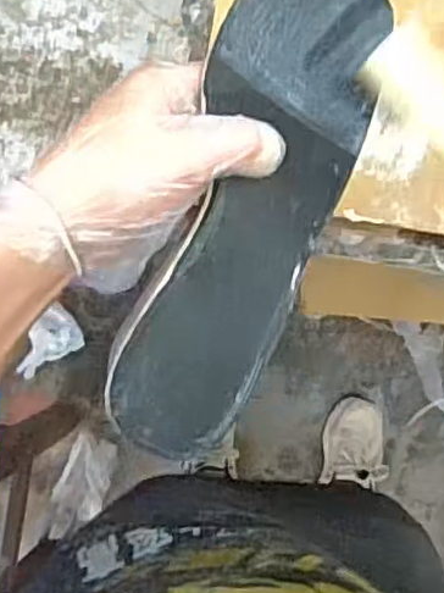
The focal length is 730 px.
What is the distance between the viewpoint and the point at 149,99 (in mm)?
288

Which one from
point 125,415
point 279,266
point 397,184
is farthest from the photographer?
point 397,184

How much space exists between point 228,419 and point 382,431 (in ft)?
3.55

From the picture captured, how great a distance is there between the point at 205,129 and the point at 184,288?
0.206 ft

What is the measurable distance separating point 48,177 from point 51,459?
42.97 inches

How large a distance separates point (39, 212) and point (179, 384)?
81 mm

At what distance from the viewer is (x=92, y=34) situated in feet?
2.01

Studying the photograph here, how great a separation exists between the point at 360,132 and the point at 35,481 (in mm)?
1092

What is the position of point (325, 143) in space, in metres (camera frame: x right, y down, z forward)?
(0.046, -0.068, 0.320)

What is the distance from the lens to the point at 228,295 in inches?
11.20

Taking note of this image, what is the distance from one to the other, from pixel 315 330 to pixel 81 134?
3.537 feet

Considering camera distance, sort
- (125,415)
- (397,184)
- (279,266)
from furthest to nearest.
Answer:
(397,184)
(279,266)
(125,415)

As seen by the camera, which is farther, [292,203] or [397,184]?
[397,184]

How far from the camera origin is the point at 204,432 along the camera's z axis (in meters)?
0.28

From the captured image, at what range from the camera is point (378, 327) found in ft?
4.35

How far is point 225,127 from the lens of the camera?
28.7 centimetres

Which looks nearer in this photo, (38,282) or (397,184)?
(38,282)

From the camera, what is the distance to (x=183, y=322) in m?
0.28

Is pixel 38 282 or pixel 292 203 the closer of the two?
pixel 38 282

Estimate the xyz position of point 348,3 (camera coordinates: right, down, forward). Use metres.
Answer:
(0.056, -0.129, 0.311)

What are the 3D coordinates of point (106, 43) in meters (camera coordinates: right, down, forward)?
(-0.097, -0.214, 0.613)

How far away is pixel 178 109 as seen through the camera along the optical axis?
294mm

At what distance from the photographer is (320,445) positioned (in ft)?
4.25
